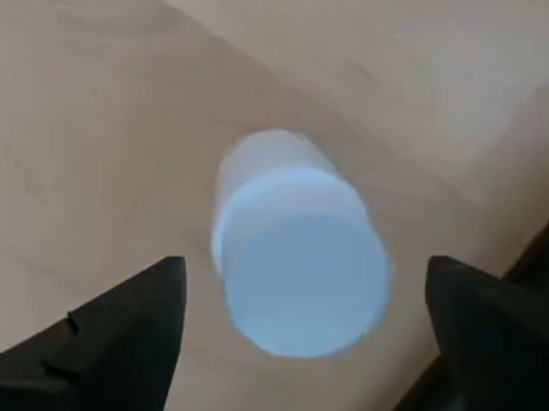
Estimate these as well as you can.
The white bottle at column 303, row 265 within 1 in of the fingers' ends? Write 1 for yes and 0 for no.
1
